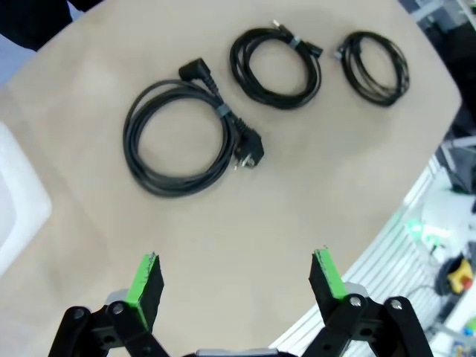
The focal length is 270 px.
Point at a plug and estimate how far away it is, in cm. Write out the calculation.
Pixel: (248, 152)
Edges: (243, 166), (257, 132)
Apparent span = sqrt((257 - 243)^2 + (166 - 132)^2) = 37 px
Actual span: about 4.9 cm
Distance = focal length * actual span / apparent span = 270 * 4.9 / 37 = 35.8 cm
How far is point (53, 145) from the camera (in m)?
0.314
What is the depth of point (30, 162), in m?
0.304
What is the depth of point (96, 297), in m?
0.320
